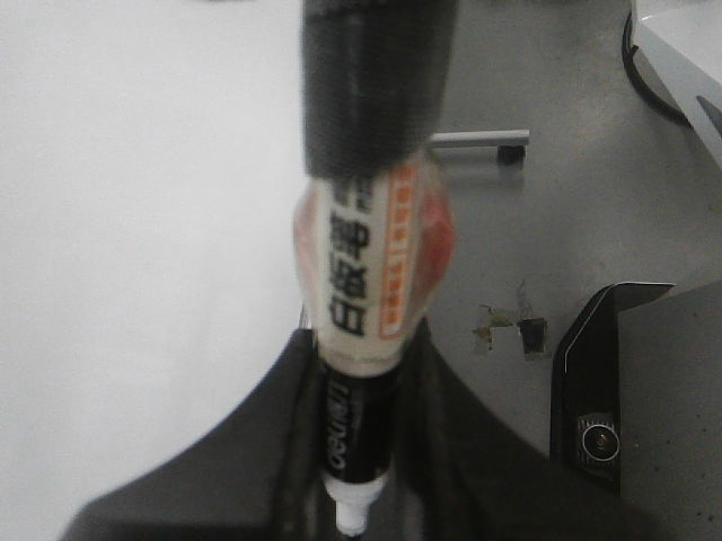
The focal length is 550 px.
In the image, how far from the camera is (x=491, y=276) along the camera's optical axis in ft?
3.594

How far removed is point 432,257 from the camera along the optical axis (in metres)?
0.097

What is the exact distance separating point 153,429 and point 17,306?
0.368 feet

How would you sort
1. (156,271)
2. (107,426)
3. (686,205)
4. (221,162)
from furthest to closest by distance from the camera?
(686,205) > (221,162) > (156,271) > (107,426)

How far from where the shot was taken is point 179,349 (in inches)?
14.74

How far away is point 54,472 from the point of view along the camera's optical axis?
322 millimetres

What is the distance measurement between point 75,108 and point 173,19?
0.097m

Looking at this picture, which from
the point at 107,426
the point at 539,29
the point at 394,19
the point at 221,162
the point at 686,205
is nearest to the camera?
the point at 394,19

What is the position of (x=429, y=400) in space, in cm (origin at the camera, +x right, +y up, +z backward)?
(1.1, -2.5, -8.8)

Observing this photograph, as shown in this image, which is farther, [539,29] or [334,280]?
[539,29]

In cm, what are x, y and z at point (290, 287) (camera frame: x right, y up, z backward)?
(-5.6, -3.3, -42.9)

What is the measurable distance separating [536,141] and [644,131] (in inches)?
8.13

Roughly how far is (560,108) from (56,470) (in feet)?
3.740

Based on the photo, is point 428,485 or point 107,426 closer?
point 428,485

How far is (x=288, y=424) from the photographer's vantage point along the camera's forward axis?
0.270 ft

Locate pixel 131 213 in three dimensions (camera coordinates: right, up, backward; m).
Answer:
(-0.152, 0.021, -0.366)

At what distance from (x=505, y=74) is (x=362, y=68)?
128.8 cm

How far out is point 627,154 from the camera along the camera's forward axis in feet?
3.651

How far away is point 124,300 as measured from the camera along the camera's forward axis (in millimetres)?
358

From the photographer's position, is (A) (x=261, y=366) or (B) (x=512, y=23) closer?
(A) (x=261, y=366)

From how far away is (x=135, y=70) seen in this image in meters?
0.375

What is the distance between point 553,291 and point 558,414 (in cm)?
25.9

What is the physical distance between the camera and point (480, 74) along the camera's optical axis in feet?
4.207
